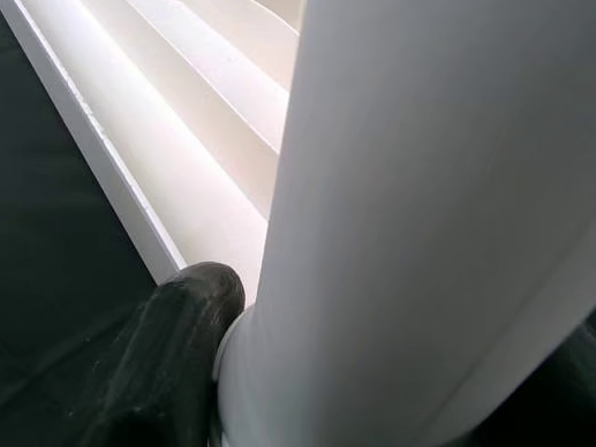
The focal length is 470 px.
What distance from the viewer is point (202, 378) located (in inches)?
2.55

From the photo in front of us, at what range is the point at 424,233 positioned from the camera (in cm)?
5.3

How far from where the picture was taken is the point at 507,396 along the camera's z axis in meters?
0.06

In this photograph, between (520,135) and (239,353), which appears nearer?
(520,135)

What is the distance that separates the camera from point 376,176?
53 millimetres

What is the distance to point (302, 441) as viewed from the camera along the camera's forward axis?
6.1 centimetres

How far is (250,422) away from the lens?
6.5cm

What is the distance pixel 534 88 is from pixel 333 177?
2.3 cm

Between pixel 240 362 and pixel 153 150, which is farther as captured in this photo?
pixel 153 150

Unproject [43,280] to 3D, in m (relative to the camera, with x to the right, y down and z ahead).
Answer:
(-0.098, 0.022, 0.177)

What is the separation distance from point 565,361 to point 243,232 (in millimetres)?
154

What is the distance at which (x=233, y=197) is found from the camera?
8.53 inches

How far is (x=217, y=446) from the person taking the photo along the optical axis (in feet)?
0.23

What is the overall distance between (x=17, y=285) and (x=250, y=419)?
0.487 ft

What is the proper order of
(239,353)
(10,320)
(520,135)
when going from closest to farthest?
1. (520,135)
2. (239,353)
3. (10,320)

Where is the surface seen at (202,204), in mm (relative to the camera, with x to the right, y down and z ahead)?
(-42, -8, 205)

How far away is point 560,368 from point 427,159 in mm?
36

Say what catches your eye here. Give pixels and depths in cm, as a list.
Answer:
- leg (432, 209): 5.2 cm
